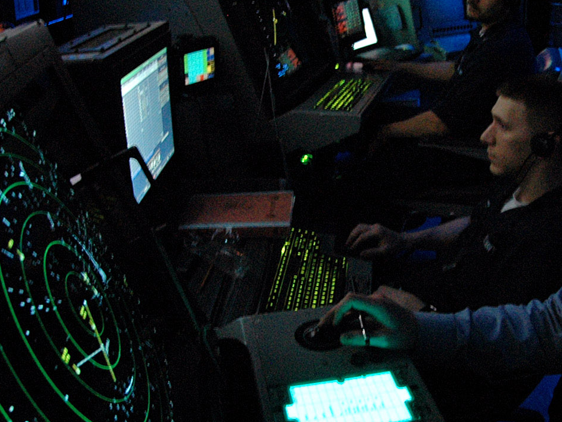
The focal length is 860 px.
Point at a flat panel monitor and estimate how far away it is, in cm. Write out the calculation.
Pixel: (148, 118)
Endpoints: (141, 200), (151, 56)
Size in pixels = sqrt((151 - 141)**2 + (200 - 56)**2) = 144 px
Real size ~ 31.3 cm
Distance from the camera = focal length * real size / size in pixels = 860 * 31.3 / 144 = 186.9 cm
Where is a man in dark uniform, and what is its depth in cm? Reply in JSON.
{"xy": [510, 218], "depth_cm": 202.9}
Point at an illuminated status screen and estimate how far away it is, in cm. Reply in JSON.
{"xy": [25, 371], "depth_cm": 86.5}
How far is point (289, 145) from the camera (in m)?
2.637
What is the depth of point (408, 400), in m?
1.268
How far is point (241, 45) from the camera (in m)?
2.473
